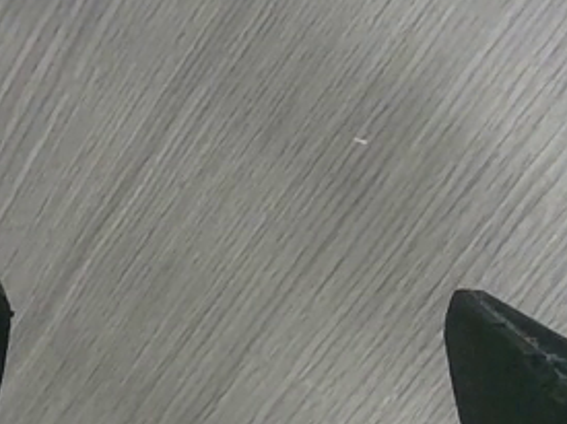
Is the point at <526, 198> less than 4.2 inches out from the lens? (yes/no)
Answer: no
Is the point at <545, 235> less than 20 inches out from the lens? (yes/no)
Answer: yes
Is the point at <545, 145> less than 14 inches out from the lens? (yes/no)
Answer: yes
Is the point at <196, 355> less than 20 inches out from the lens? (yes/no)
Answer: yes
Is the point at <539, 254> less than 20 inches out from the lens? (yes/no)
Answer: yes
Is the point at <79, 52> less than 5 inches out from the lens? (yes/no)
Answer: no
